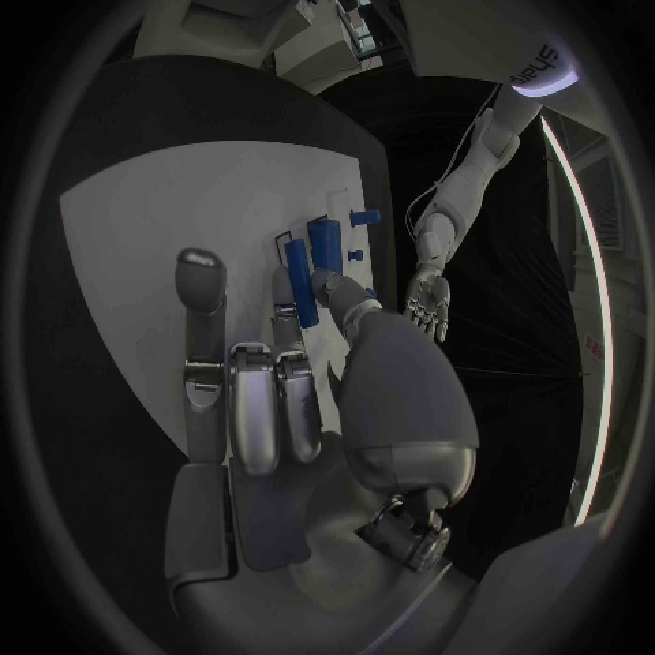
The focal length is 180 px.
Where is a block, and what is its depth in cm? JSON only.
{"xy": [326, 246], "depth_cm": 15.0}
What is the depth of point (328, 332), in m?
0.223
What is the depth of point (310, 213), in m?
0.174
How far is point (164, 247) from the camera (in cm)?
7.1
